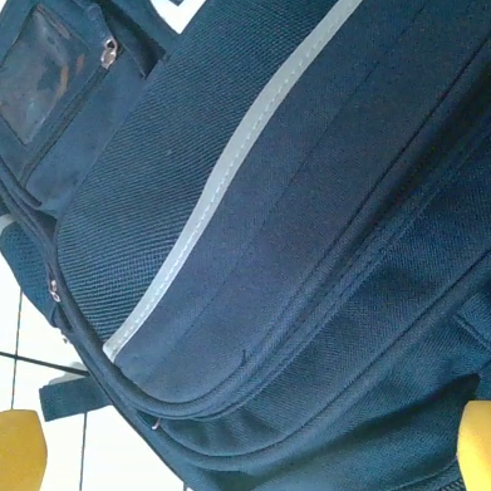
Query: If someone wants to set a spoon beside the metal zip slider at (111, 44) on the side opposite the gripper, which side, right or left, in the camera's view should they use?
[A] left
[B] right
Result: A
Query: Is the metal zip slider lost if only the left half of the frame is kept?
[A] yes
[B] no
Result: B
